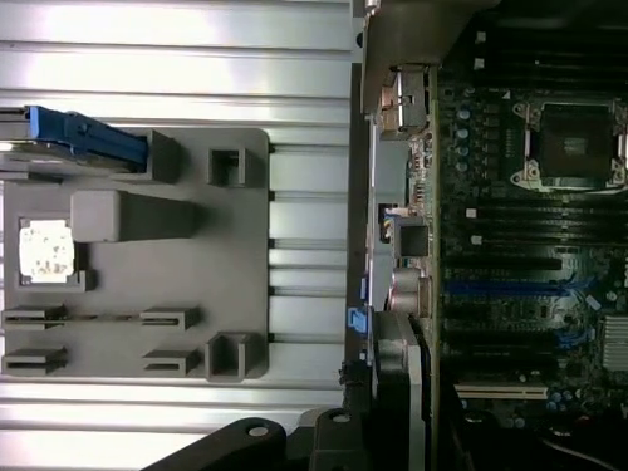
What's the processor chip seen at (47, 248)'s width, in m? 0.045m
